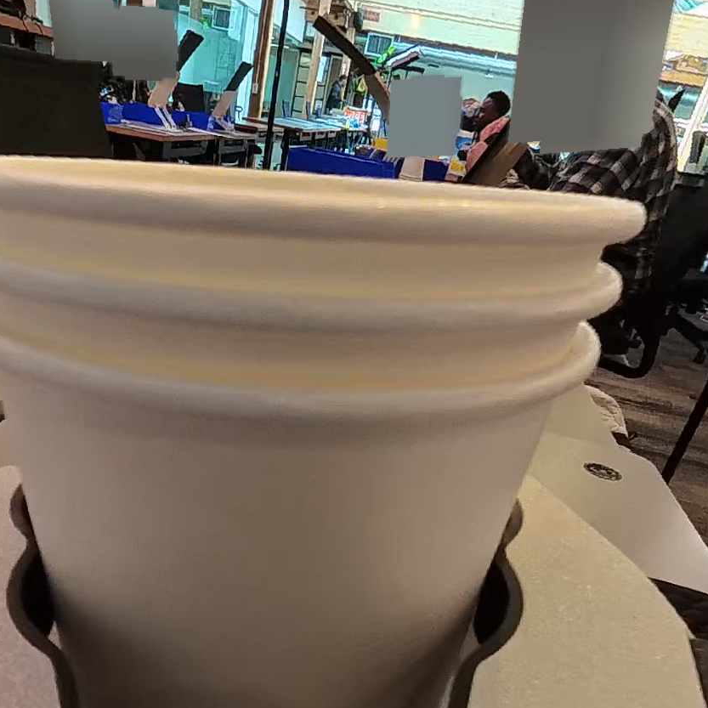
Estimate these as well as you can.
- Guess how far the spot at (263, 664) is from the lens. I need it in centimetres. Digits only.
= 7.8
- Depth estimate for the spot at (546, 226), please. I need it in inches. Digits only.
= 2.7
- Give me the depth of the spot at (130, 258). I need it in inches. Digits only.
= 2.5
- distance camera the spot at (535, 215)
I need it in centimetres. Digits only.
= 6.8
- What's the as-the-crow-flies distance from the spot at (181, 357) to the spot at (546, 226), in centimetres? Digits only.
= 3.6
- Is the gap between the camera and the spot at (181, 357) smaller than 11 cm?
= yes
